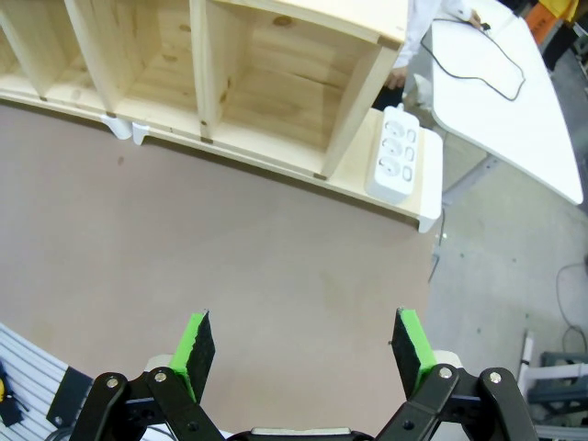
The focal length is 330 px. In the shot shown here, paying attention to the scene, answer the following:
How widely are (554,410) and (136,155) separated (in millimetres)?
2338

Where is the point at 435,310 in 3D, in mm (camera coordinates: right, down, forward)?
(677, 399, 1477)

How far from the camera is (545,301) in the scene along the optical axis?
162.0cm

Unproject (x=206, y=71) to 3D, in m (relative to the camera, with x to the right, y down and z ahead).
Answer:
(-0.107, -0.190, 0.365)

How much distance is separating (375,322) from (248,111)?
402 mm

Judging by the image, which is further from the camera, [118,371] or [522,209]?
[522,209]

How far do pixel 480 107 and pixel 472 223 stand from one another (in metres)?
1.085

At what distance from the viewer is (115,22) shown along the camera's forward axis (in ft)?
1.240

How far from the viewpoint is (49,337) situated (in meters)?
0.405

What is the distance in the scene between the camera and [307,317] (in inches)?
19.48

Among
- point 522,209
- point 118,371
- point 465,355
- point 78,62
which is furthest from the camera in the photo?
point 522,209

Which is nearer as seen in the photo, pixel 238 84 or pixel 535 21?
pixel 238 84

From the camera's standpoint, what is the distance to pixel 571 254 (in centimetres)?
181.0

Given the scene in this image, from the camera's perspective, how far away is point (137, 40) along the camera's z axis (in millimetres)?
462

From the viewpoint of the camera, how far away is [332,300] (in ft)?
1.676

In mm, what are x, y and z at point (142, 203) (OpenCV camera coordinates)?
(-251, -39, 512)

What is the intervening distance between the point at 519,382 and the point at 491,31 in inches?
67.38

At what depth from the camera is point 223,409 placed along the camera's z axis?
425 millimetres

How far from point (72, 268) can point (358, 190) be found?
1.598 ft

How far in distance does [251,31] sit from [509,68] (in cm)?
97.1

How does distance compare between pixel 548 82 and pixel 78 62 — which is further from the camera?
pixel 548 82

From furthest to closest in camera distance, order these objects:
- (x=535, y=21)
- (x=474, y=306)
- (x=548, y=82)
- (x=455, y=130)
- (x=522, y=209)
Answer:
(x=535, y=21)
(x=522, y=209)
(x=474, y=306)
(x=548, y=82)
(x=455, y=130)

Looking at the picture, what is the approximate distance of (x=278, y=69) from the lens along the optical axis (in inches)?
21.91
